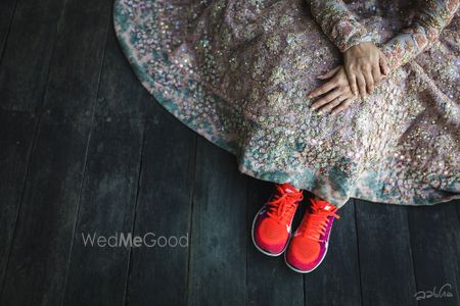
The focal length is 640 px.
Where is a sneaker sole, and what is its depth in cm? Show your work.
Pixel: (311, 270)
Endpoints: (290, 268), (326, 254)
Size in the image = sqrt((326 - 290)^2 + (268 - 254)^2) = 39 px
True size ≈ 9.3 cm
Distance from the camera = focal length * true size / size in the image = 640 * 9.3 / 39 = 152.6 cm
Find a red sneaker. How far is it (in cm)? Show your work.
Pixel: (311, 238)
Endpoints: (296, 271), (327, 202)
Size in the image = sqrt((327 - 296)^2 + (271 - 202)^2) = 76 px
True size ≈ 18.4 cm
Distance from the camera = focal length * true size / size in the image = 640 * 18.4 / 76 = 154.9 cm
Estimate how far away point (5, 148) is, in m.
1.647
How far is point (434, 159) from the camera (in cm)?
159.0
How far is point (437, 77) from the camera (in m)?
1.527
